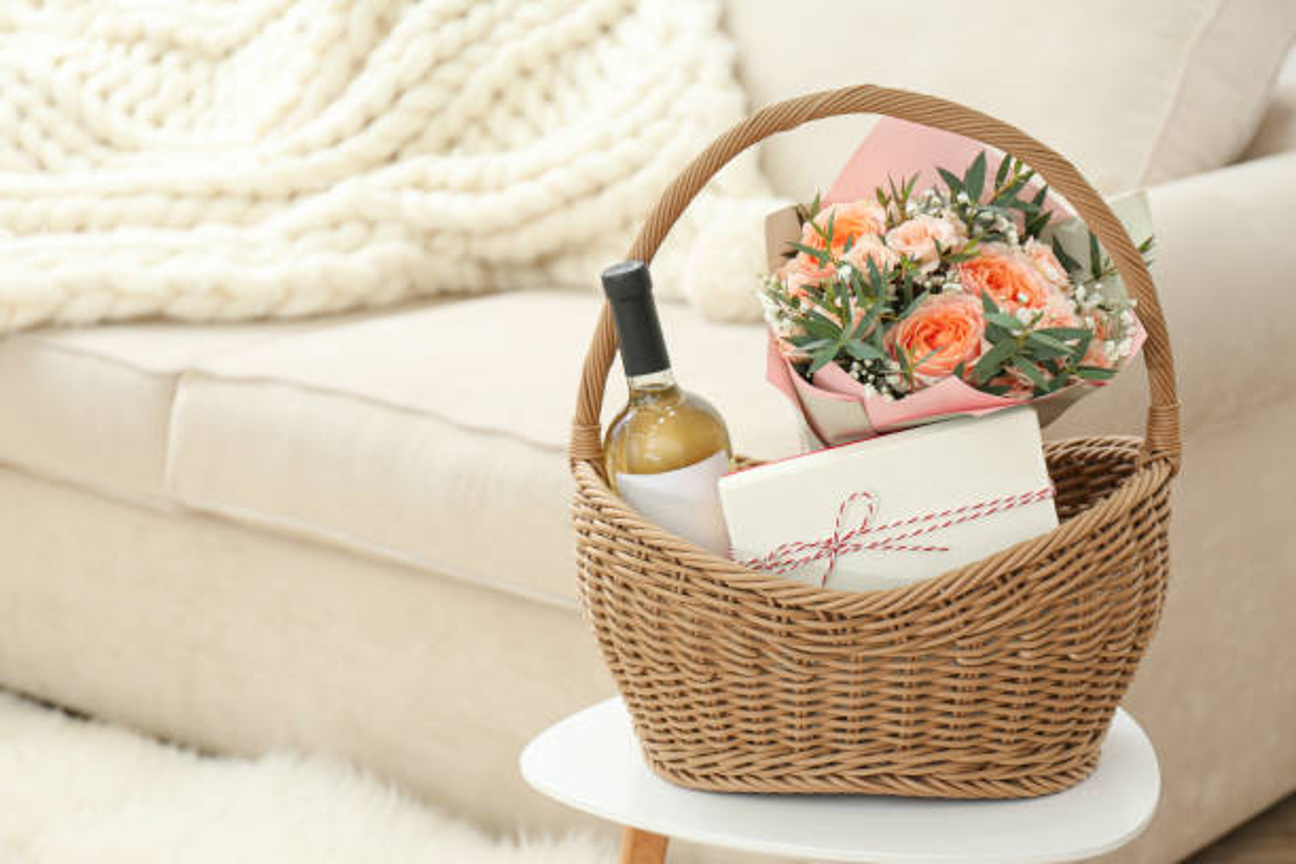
Operator: Find the distance between the sofa seat cushion at (x=437, y=428) and the spot at pixel (x=918, y=456).
A. 0.80 m
B. 0.48 m
Robot: A
Operator: What's the depth to the wicker basket?
A. 0.55 m
B. 0.85 m
C. 1.32 m
D. 0.35 m
Robot: C
Operator: Estimate depth: the sofa seat cushion at (x=437, y=428).
A. 2.07 m
B. 6.54 m
C. 3.68 m
D. 11.64 m
Robot: A
